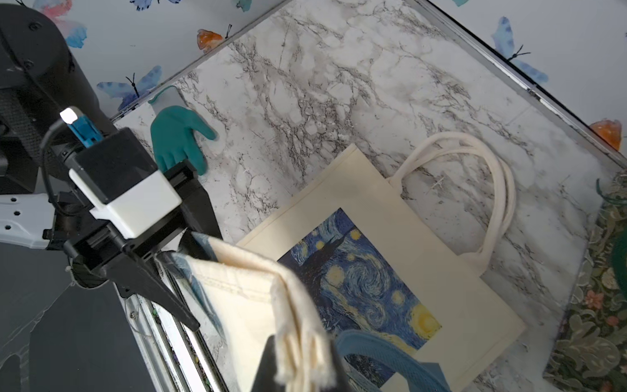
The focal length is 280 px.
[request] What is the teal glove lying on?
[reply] The teal glove is lying on the marble-patterned surface.
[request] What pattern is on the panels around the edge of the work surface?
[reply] Colourful butterflies on white
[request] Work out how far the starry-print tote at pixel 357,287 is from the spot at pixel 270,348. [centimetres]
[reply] 40.2 cm
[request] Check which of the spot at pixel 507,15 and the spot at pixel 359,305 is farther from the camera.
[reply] the spot at pixel 507,15
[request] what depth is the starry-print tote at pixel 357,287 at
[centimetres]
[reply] 46.3 cm
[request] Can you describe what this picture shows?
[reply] A robot gripper holds some cream fabric over a marble-look surface where a cream tote bag with a swirling night-sky print lies, with a teal glove and a floral-patterned item nearby.
